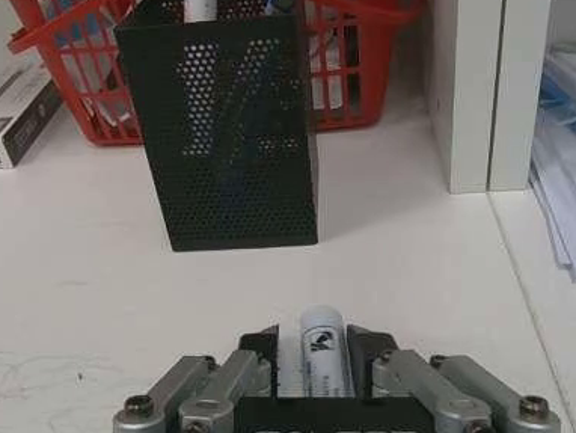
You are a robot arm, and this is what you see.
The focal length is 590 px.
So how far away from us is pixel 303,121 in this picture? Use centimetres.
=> 24.5cm
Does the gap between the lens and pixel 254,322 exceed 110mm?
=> Yep
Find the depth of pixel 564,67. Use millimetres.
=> 303mm
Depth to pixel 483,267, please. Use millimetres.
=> 252mm
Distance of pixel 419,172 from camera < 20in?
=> Yep
